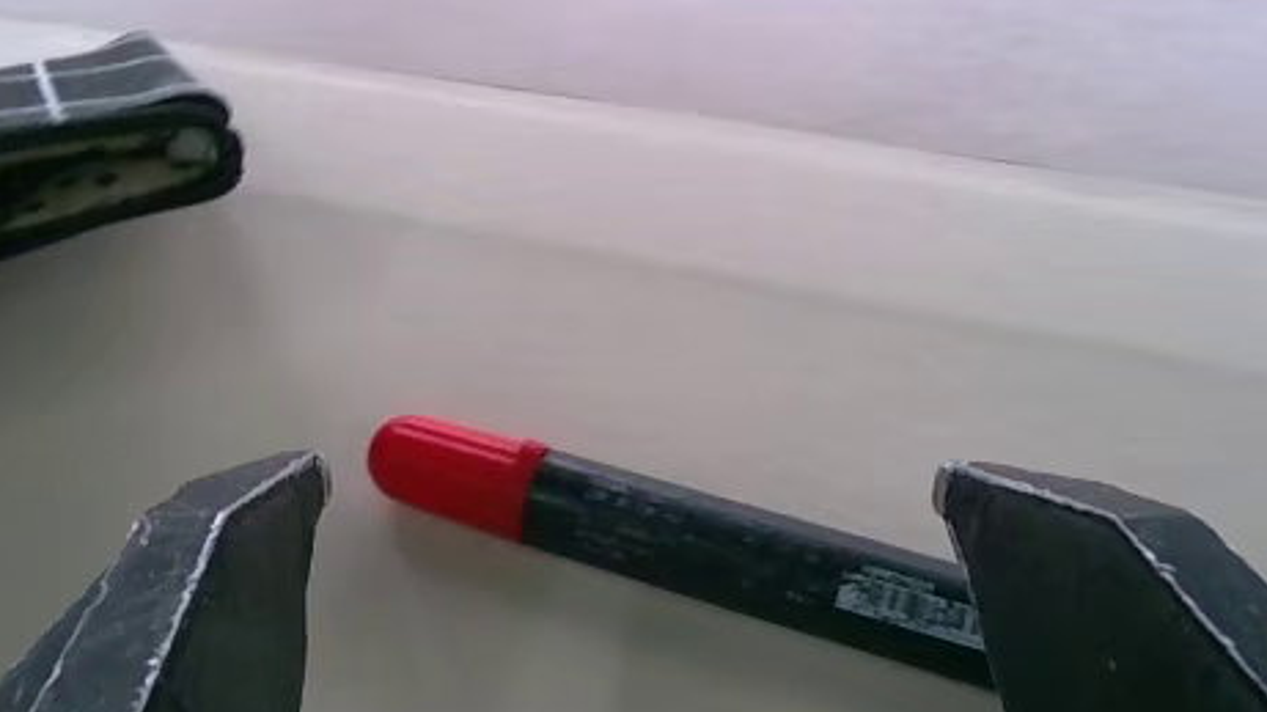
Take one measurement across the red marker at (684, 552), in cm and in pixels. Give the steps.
Physical size ~ 1.8 cm
Endpoints: (672, 593), (703, 493)
Apparent size = sqrt((703 - 672)**2 + (593 - 493)**2) = 105 px
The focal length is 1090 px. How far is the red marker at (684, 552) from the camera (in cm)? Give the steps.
Distance = focal length * physical size / apparent size = 1090 * 1.8 / 105 = 18.7 cm
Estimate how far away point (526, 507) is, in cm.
19.2
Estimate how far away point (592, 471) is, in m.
0.192
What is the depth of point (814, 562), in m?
0.179
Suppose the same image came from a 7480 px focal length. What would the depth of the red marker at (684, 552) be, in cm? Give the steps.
Distance = focal length * physical size / apparent size = 7480 * 1.8 / 105 = 128.2 cm
